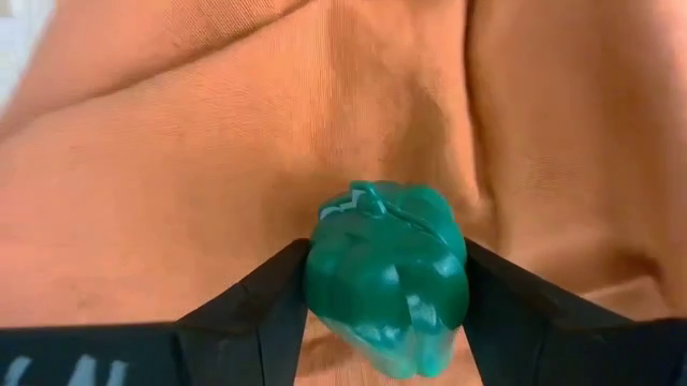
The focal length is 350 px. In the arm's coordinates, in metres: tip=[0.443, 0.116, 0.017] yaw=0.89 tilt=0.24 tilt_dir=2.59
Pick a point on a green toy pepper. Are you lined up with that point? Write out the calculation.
Green toy pepper: pixel (388, 276)
Spot straight below the gripper: (384, 252)
Error right in the image ≈ -0.001 m
Error up in the image ≈ 0.004 m
Image right, in the arm's axes = (cos(yaw), sin(yaw)) = (cos(0.89), sin(0.89)) = (0.629, 0.777)
Image up, in the arm's axes = (-sin(yaw), cos(yaw)) = (-0.777, 0.629)
Move = error right · image right + error up · image up = -0.001 · (0.629, 0.777) + 0.004 · (-0.777, 0.629) = (-0.004, 0.002) m
Goal = tip + move = (0.443, 0.116) + (-0.004, 0.002) = (0.439, 0.118) m
Length of the move = √((-0.004)² + 0.002²) = 0.004 m
Lined up (within 0.02 m)? 0.004 < 0.02, so yes
